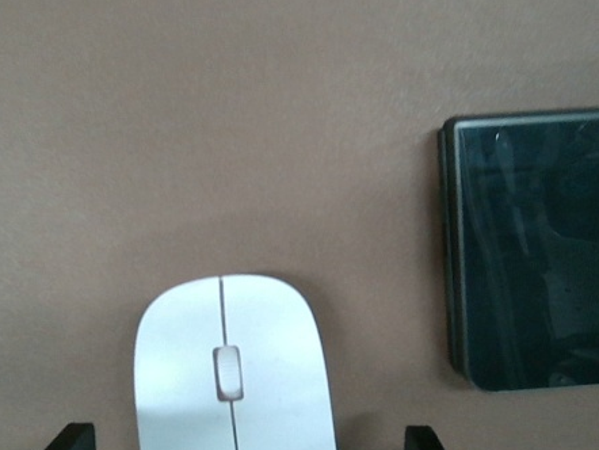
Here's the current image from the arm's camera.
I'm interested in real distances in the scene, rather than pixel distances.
direct distance the spot at (25, 298)–the spot at (470, 293): 14.0 cm
distance camera to the mouse at pixel (236, 430): 14.3 cm
the phone at pixel (571, 246) camera distance: 15.8 cm
depth to the spot at (470, 293): 15.7 cm
